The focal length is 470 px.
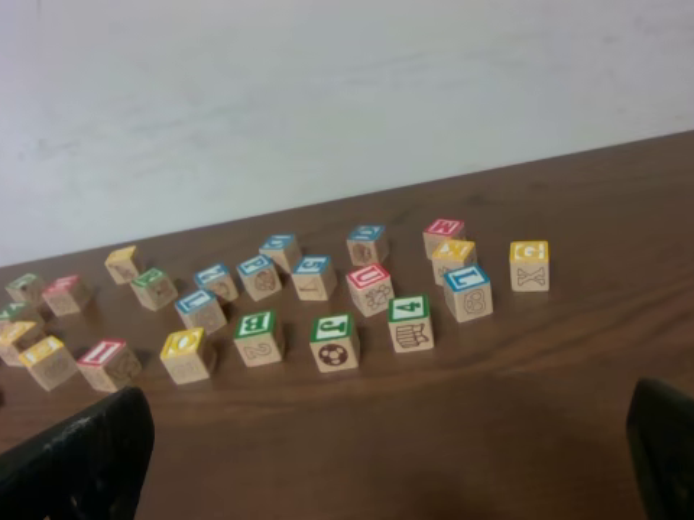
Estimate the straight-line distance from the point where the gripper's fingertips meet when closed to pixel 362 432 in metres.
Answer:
0.22

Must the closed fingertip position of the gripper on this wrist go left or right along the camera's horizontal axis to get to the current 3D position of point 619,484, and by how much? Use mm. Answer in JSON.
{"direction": "right", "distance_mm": 133}

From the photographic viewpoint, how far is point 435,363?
1.099 feet

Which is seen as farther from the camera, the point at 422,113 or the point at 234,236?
the point at 234,236

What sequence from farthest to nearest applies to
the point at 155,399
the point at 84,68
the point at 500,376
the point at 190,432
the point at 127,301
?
the point at 84,68, the point at 127,301, the point at 155,399, the point at 190,432, the point at 500,376

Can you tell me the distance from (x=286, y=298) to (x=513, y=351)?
0.22m

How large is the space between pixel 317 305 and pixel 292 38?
12.21 inches

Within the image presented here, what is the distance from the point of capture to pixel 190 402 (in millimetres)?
364

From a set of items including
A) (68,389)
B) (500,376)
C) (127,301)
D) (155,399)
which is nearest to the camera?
(500,376)

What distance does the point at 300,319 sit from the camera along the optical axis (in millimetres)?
418

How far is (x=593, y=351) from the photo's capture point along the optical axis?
1.004 feet

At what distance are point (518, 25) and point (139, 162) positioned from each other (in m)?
0.49

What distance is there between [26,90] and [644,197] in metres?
0.70

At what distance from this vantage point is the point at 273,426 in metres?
0.32

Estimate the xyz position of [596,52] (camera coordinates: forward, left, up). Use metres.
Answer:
(0.524, -0.292, 0.243)

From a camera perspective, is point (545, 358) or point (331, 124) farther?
point (331, 124)

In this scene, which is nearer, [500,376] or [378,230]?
[500,376]

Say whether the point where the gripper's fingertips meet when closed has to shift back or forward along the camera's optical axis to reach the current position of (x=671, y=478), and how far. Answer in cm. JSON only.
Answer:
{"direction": "back", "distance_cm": 1.7}

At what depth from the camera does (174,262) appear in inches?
22.94

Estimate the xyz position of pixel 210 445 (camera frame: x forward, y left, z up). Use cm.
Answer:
(32.3, 9.1, -12.5)

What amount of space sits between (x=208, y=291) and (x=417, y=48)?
35.3 centimetres

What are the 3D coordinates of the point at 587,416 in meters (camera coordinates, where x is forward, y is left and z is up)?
(0.266, -0.143, -0.093)

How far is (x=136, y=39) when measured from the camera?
0.54 meters

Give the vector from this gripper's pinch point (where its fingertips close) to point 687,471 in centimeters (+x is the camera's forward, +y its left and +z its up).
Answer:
(-2.0, -5.1, -0.2)

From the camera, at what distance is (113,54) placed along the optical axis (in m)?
0.55

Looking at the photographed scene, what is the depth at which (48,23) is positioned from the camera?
53.5cm

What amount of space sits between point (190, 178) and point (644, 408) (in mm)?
610
